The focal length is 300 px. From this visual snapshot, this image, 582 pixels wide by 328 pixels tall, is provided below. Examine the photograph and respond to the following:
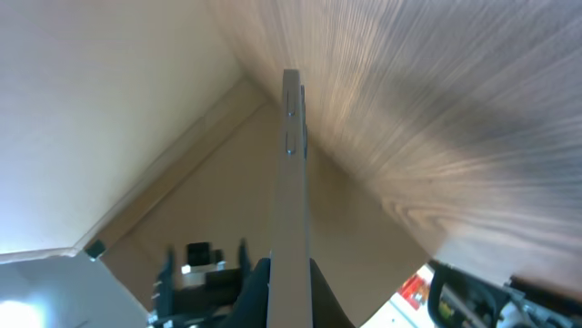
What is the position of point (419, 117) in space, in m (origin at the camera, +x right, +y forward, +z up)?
(0.136, 0.304, 0.047)

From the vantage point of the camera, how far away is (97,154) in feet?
2.259

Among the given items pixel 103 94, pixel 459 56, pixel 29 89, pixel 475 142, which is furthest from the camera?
pixel 103 94

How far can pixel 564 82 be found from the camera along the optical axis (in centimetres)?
15.7

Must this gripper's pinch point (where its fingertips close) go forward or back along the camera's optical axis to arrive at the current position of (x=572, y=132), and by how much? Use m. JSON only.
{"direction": "forward", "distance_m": 0.082}

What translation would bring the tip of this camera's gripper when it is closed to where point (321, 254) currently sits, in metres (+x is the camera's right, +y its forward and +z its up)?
(0.092, 0.718, -0.217)

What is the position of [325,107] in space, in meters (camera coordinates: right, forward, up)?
(0.067, 0.536, 0.100)

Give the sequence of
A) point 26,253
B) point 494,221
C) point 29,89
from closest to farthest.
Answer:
point 494,221, point 29,89, point 26,253

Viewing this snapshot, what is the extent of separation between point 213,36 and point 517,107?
0.656m

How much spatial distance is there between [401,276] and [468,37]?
0.754 m

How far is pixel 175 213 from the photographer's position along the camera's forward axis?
87.3 cm

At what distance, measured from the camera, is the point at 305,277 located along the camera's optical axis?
7.2cm

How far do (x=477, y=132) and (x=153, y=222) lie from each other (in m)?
0.874

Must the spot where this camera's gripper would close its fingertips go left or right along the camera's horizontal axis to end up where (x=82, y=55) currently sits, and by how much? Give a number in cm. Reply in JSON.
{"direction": "left", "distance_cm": 34.2}

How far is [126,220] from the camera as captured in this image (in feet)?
2.938

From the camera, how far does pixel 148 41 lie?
56.6 cm

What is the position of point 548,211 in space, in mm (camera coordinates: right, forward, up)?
(227, 254, -42)

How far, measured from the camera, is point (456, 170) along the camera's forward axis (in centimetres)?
33.0

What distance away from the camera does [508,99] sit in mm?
194

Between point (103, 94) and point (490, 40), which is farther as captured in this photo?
point (103, 94)

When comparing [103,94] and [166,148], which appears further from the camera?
[166,148]

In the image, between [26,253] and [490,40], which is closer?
[490,40]

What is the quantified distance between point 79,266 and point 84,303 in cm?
29.3

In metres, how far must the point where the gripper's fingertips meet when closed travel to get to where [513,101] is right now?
0.194

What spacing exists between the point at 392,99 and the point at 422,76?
0.071m

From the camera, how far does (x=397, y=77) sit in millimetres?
279

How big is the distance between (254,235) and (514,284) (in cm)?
58.9
